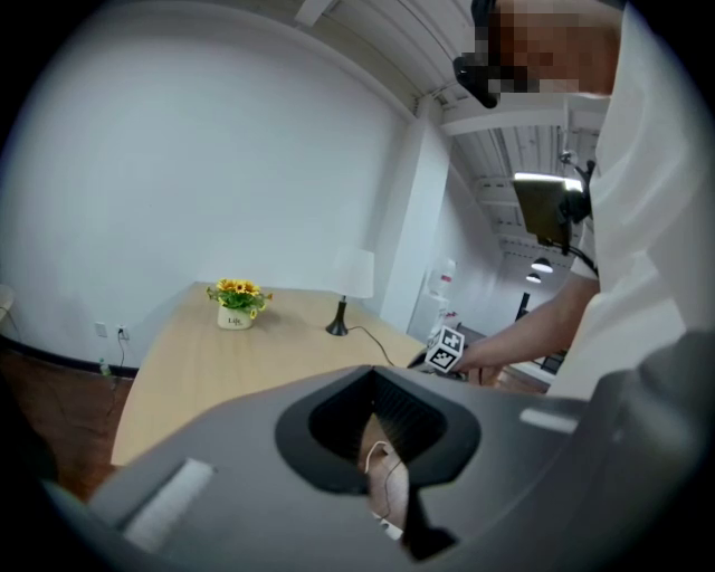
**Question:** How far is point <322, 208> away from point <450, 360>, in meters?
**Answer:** The vector from point <322, 208> to point <450, 360> has a length of 1.113 m.

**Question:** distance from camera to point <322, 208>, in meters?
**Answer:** Point <322, 208> has a depth from the camera of 1.083 m.

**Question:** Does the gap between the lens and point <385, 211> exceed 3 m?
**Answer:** No.

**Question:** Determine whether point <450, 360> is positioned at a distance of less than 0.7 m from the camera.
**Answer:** Yes.

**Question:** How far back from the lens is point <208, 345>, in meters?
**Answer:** From where the picture was taken, point <208, 345> is about 0.368 m away.

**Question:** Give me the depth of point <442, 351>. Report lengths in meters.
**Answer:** Judging by eye, point <442, 351> is 0.351 m from the camera.

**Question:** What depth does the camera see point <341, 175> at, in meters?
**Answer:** The scene depth at point <341, 175> is 1.082 m.

